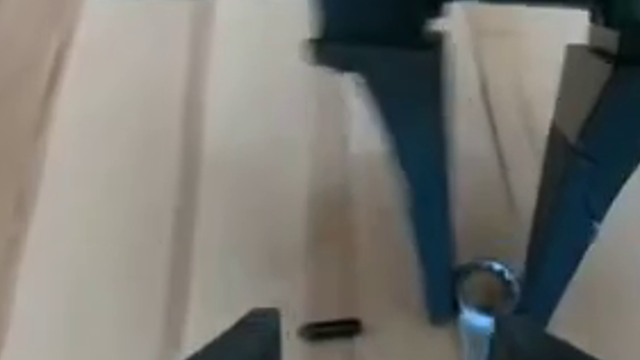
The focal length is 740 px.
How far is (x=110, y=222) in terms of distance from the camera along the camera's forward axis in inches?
7.82

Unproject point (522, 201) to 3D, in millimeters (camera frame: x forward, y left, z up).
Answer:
(214, -58, -6)

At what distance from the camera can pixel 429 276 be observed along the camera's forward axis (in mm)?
182

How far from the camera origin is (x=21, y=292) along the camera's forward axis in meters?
0.184

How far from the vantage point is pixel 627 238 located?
0.209m

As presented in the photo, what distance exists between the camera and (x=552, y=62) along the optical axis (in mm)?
249

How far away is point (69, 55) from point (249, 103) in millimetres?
60

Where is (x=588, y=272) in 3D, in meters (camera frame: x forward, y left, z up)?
(0.201, -0.073, -0.025)

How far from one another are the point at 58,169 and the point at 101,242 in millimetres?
28

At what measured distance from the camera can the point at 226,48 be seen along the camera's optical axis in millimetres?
241

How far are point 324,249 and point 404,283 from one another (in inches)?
0.91

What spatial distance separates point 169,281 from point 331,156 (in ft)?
0.200

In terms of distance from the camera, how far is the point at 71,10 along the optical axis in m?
0.246

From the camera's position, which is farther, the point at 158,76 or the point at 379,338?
the point at 158,76

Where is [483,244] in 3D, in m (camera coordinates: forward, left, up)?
(0.204, -0.045, -0.018)

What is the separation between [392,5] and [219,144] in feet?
0.256

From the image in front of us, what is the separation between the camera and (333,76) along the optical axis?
0.237m

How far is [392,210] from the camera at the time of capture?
20.8 centimetres

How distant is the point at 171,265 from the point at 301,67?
82 millimetres
